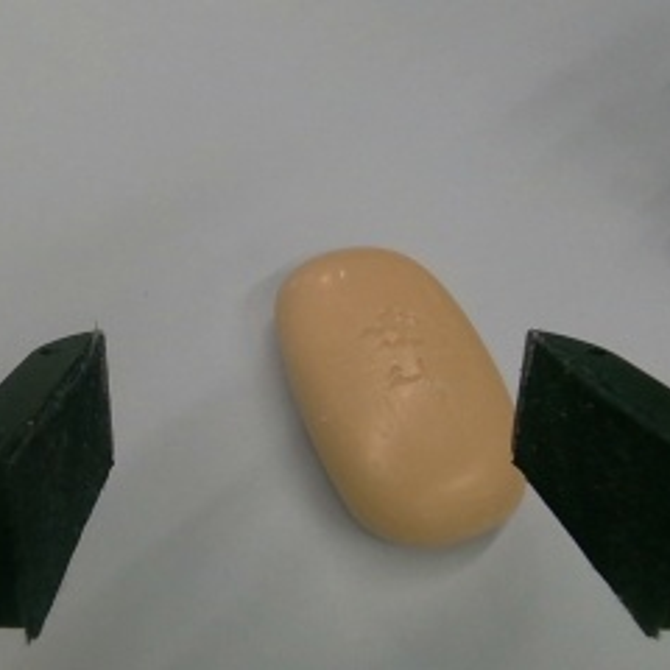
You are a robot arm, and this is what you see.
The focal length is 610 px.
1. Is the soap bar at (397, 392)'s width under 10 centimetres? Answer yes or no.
yes
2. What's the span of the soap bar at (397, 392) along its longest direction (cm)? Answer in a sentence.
At its longest, the soap bar at (397, 392) measures roughly 9 centimetres.
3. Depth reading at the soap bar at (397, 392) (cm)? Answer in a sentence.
The soap bar at (397, 392) is at a depth of 16 centimetres.
